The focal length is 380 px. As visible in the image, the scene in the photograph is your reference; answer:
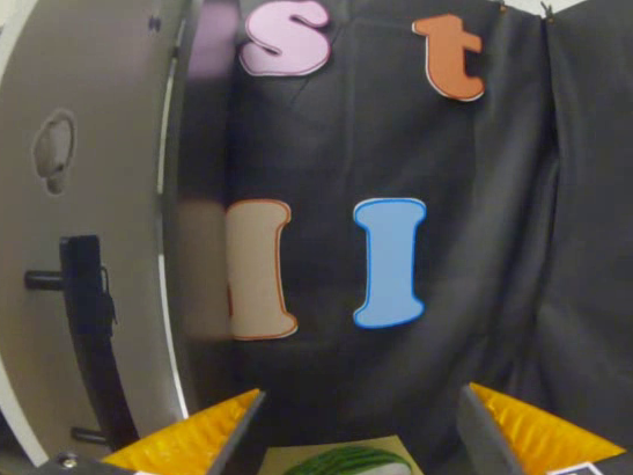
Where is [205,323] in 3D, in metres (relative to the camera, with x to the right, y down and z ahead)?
(-0.155, 0.134, 0.485)

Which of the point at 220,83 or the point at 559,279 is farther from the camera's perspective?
the point at 559,279

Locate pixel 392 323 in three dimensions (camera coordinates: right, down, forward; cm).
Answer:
(17.5, 22.9, 83.0)

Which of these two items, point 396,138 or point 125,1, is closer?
point 125,1

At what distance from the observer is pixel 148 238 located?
1.115 ft

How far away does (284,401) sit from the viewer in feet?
2.617

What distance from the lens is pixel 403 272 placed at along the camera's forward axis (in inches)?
32.42

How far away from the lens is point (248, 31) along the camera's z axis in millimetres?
721

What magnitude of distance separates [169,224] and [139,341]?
0.137 m

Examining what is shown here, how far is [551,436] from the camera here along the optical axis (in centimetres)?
8.4

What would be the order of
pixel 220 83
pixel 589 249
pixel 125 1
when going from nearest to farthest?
pixel 125 1 → pixel 220 83 → pixel 589 249

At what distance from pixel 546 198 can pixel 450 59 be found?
1.565 feet

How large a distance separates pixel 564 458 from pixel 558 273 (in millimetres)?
926

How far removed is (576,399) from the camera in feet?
2.248

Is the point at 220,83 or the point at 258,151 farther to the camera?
the point at 258,151

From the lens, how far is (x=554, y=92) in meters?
0.804

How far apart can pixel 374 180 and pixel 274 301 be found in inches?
14.43

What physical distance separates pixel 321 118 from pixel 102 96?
58.5 centimetres

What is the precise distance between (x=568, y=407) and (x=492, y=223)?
1.971 ft

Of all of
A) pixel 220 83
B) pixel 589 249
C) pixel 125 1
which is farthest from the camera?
pixel 589 249

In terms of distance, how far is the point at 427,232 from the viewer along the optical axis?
823 millimetres

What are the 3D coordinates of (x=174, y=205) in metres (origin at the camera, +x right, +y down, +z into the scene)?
(-0.147, -0.037, 0.362)

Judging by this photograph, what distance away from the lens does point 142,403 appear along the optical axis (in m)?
0.272
